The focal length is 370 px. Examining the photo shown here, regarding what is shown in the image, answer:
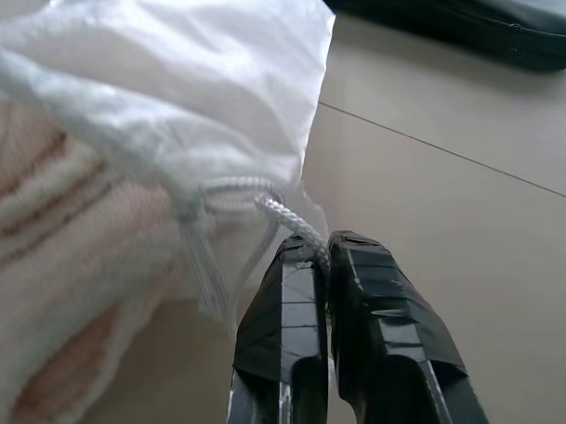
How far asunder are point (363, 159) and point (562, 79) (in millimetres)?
204

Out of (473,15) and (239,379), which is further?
(473,15)

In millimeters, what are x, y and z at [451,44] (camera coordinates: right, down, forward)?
(145, -144, 315)

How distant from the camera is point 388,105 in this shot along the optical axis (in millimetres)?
251

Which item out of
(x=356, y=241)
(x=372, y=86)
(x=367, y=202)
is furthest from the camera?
(x=372, y=86)

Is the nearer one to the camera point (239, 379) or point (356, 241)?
point (239, 379)

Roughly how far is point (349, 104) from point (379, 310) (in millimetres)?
209

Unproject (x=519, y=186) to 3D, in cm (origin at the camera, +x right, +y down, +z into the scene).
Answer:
(13.5, -1.5, 20.9)

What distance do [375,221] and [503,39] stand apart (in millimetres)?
220

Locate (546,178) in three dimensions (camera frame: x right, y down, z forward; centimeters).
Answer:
(15.3, -2.0, 21.4)

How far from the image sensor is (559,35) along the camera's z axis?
0.905 feet

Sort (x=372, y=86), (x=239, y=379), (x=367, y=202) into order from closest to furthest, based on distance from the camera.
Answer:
(x=239, y=379) → (x=367, y=202) → (x=372, y=86)

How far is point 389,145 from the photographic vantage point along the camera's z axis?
22.3 centimetres

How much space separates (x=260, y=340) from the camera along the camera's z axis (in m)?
0.060

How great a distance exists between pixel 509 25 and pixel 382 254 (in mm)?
302

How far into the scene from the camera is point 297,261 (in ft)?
0.246

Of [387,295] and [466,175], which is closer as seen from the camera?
[387,295]

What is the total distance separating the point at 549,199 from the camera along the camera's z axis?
20.3 cm

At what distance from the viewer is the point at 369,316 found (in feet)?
0.202

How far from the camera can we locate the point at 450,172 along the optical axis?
0.696 feet

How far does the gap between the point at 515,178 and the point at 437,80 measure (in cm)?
10.4

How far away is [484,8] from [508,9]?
0.018 meters

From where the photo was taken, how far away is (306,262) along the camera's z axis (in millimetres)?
75
